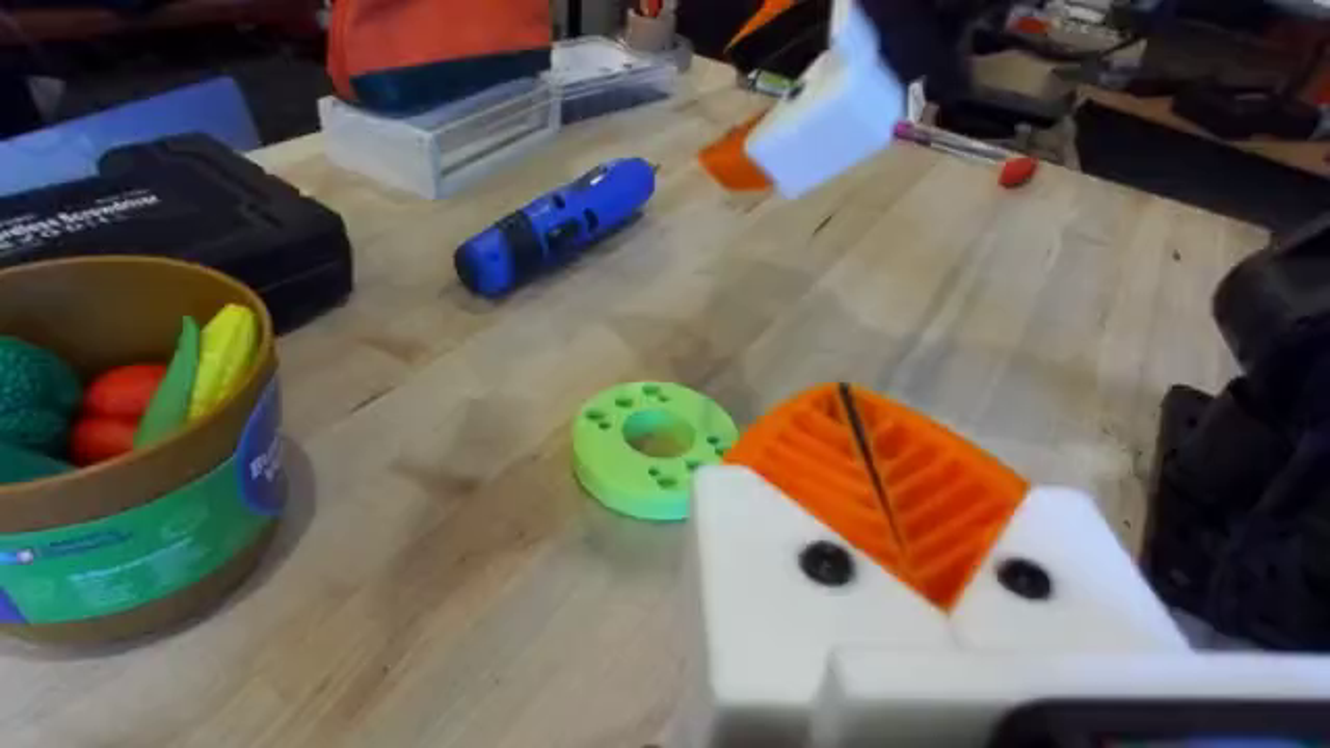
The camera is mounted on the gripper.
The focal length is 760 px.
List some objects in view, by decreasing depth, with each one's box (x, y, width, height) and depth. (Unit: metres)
1. clear plastic box: [547, 37, 133, 88]; 0.768 m
2. clear plastic box: [318, 79, 243, 120]; 0.587 m
3. blue electric screwdriver: [455, 158, 200, 141]; 0.525 m
4. black tool case: [0, 135, 353, 197]; 0.439 m
5. green plastic ring: [571, 382, 167, 140]; 0.404 m
6. red toy tomato: [83, 364, 83, 60]; 0.300 m
7. yellow toy corn: [189, 303, 69, 119]; 0.291 m
8. red toy tomato: [71, 418, 66, 50]; 0.291 m
9. brown bucket: [0, 258, 283, 386]; 0.257 m

